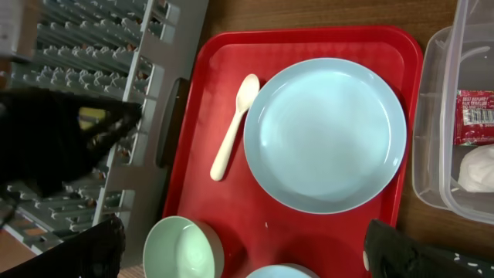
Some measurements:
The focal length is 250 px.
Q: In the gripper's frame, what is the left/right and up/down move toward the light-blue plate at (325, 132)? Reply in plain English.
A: The alignment correction needed for the light-blue plate at (325, 132) in the gripper's own frame is 9.7cm right and 5.0cm down.
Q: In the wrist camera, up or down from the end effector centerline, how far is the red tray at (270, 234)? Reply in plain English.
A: In the gripper frame, the vertical correction needed to align with the red tray is 17.4cm down.
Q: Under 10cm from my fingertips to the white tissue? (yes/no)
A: No
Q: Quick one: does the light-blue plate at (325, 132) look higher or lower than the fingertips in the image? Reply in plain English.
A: The light-blue plate at (325, 132) is higher in the image.
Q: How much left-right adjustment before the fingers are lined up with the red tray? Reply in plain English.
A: Measured sideways from the fingers, the position of the red tray is 3.2cm right.
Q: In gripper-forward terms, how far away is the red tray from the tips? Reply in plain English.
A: Looking down the gripper's axis, the fingertips are behind the red tray by 16.9cm.
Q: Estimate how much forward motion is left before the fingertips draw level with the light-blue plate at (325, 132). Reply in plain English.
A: The forward distance from the fingertips along the gripper's pointing direction to the light-blue plate at (325, 132) is 21.1cm.
